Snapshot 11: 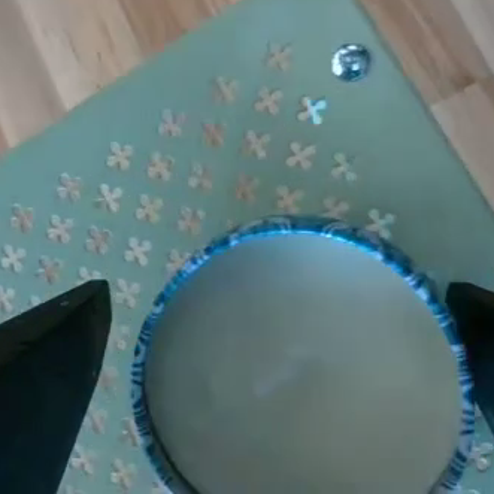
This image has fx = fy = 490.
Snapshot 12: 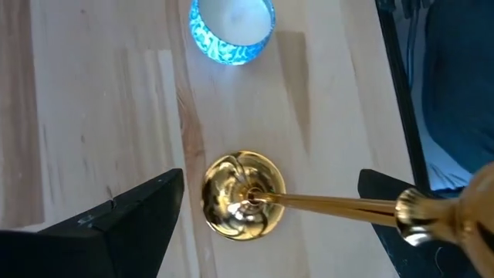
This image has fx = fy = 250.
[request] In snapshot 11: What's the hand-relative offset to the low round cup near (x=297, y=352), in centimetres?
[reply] 0.3 centimetres to the right, 0.8 centimetres down and 0.3 centimetres back from the fingertips.
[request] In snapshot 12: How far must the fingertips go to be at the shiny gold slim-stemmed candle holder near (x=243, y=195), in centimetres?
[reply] My estimate: 7.5 centimetres.
